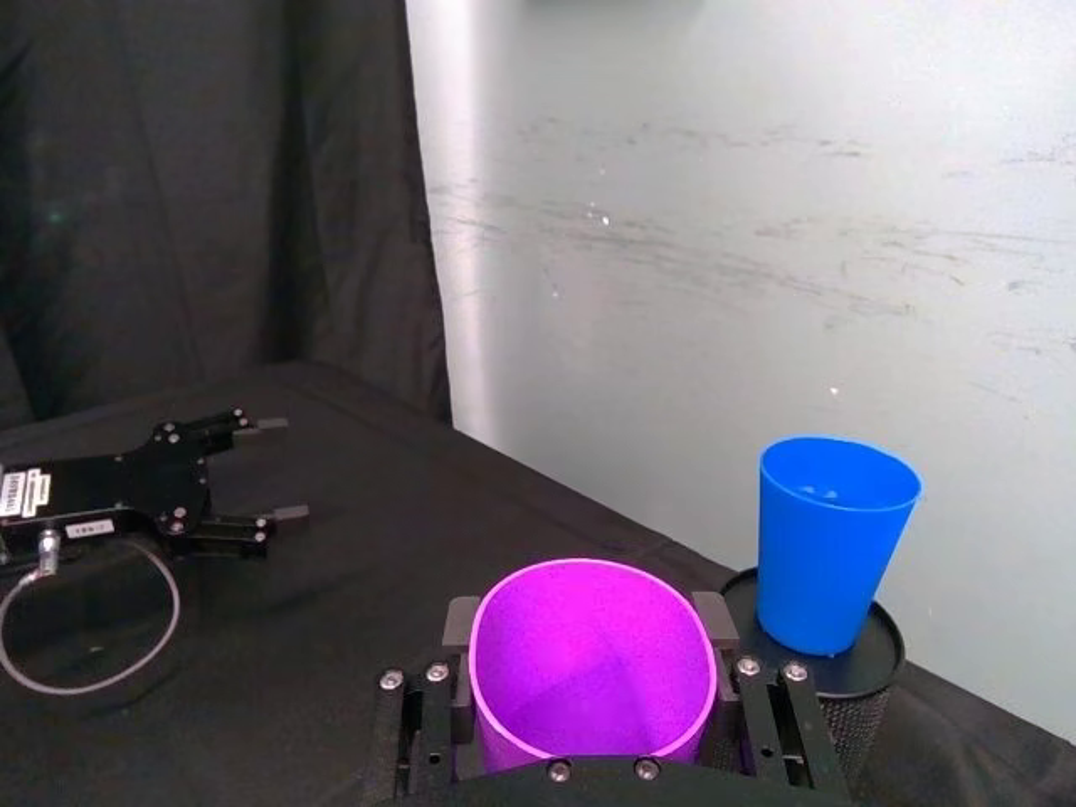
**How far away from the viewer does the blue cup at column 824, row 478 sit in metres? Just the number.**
0.309

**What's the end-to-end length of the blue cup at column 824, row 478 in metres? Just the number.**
0.095

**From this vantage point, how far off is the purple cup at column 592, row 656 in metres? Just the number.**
0.168

